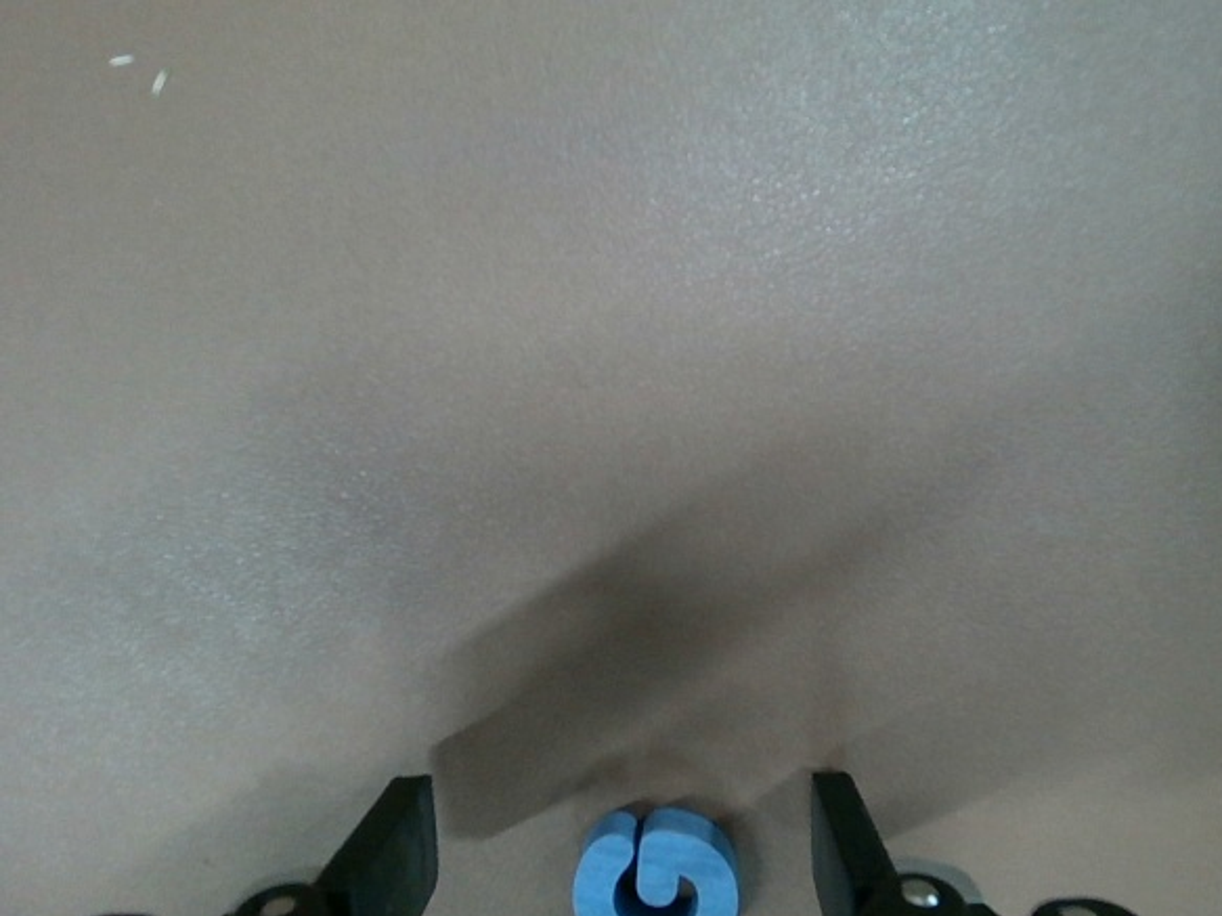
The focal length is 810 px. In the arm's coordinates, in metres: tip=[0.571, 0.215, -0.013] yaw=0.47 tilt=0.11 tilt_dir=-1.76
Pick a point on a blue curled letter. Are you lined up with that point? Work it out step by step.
Blue curled letter: pixel (657, 881)
Spot straight below the gripper: (622, 801)
Offset right in the picture ~ 0.008 m
Offset up in the picture ~ -0.007 m
Picture right, in the arm's axes = (cos(yaw), sin(yaw)) = (cos(0.47), sin(0.47)) = (0.892, 0.453)
Picture up, in the arm's axes = (-sin(yaw), cos(yaw)) = (-0.453, 0.892)
Move = offset right * picture right + offset up * picture up = 0.008 * (0.892, 0.453) + (-0.007) * (-0.453, 0.892) = (0.010, -0.003) m
Goal = tip + move = (0.571, 0.215) + (0.010, -0.003) = (0.581, 0.212) m
Distance to move = sqrt(0.010**2 + (-0.003)**2) = 0.010 m
Lined up (within 0.02 m)? 0.010 < 0.02, so yes
